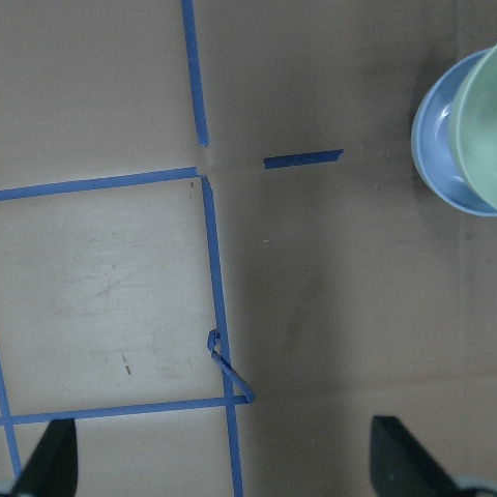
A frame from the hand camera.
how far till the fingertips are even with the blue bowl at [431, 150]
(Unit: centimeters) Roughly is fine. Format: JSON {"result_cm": 26}
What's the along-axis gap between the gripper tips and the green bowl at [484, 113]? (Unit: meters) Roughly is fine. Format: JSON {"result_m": 0.26}
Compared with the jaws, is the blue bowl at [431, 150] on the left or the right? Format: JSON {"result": "right"}
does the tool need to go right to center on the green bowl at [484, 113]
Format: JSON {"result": true}
